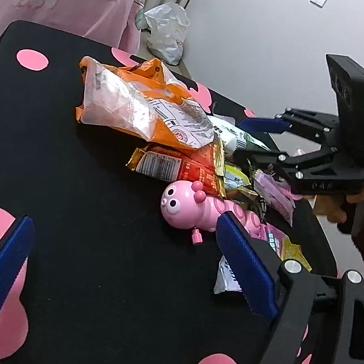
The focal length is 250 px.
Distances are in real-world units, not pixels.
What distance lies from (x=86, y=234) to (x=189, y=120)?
0.15 m

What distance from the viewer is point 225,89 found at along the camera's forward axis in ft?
4.29

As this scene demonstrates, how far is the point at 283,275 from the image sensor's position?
7.9cm

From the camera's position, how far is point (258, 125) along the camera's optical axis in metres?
0.28

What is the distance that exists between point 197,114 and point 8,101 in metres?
0.18

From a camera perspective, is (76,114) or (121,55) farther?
(121,55)

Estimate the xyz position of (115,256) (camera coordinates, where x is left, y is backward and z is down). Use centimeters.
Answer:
(4.1, -15.3, 4.9)

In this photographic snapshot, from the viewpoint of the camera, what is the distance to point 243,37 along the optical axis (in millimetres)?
1196

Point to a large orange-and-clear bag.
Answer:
[138, 103]

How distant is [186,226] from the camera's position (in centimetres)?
18.9

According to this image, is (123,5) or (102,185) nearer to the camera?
(102,185)

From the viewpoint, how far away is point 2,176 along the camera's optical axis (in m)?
0.13

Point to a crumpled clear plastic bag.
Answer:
(167, 30)

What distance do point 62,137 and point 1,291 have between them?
0.14m

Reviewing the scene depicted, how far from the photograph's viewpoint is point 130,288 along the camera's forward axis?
146mm

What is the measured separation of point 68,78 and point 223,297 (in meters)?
0.26

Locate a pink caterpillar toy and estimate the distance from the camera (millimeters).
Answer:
(191, 209), 181 millimeters

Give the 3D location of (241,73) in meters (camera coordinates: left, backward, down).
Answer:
(-0.336, -1.198, -0.545)

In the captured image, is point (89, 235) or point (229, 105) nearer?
point (89, 235)

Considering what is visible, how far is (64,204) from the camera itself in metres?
0.15

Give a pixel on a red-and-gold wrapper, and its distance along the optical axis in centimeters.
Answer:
[175,168], 20.3 centimeters
